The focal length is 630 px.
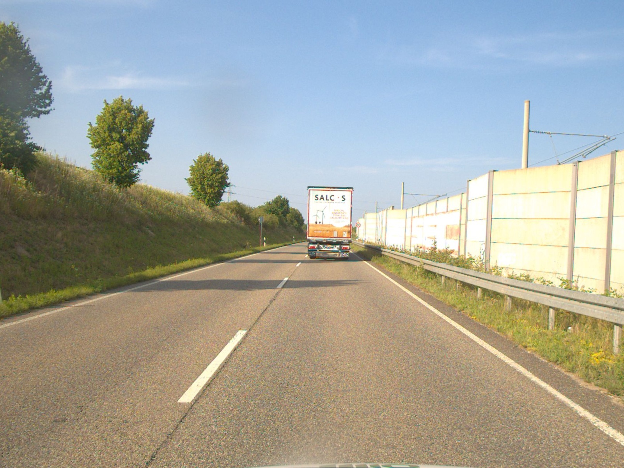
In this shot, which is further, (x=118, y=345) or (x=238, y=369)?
(x=118, y=345)

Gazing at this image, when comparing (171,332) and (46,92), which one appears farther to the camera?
(46,92)

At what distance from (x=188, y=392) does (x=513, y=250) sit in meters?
22.6

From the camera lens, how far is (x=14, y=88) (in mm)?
26381

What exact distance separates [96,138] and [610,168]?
32.6 m

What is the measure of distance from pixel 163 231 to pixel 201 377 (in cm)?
3407

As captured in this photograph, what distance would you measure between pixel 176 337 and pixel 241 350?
132cm

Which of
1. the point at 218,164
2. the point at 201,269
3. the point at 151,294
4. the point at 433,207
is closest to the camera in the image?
the point at 151,294

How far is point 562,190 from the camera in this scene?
23876 mm

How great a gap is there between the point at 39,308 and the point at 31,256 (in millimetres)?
8415

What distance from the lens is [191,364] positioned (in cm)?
707

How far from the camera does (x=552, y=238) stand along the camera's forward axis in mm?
24337

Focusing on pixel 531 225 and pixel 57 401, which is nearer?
pixel 57 401

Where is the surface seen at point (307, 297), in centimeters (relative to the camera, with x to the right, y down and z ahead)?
(-10, 145, 1506)

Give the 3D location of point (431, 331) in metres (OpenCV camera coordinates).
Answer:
(1.94, 1.50, 10.15)

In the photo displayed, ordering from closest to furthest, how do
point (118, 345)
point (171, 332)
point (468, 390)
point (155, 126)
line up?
1. point (468, 390)
2. point (118, 345)
3. point (171, 332)
4. point (155, 126)

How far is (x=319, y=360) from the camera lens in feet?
24.6

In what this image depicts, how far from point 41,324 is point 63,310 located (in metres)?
1.63

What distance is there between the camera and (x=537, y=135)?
29826 mm

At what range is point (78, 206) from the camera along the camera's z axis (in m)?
28.3

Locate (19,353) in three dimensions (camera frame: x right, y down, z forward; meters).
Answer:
(-3.41, 1.32, 7.48)

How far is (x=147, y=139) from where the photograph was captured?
41856 mm

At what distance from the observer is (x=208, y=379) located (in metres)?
6.45
